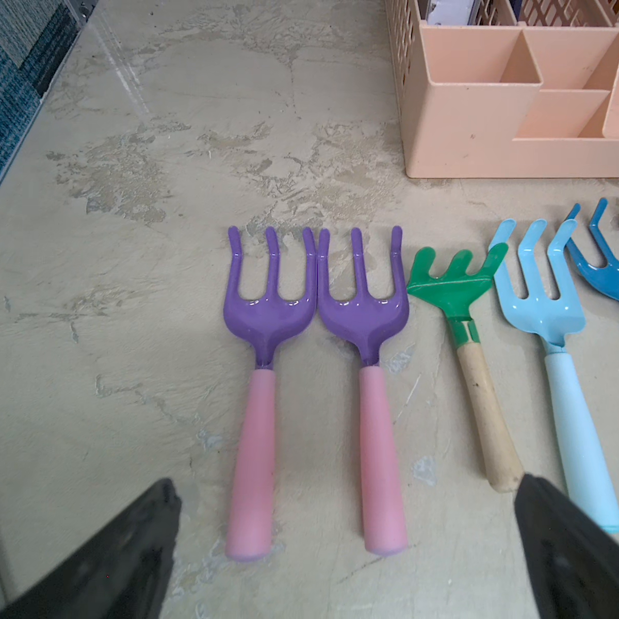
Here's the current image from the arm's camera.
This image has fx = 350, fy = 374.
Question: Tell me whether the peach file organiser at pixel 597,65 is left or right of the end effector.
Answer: right

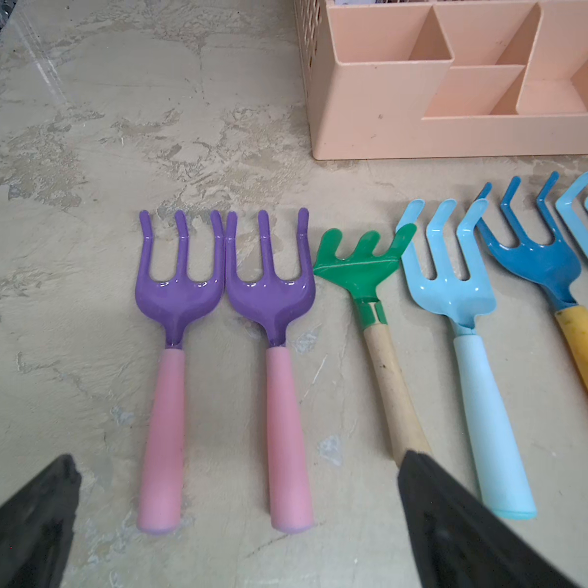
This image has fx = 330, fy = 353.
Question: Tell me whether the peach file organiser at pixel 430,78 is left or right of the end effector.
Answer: right

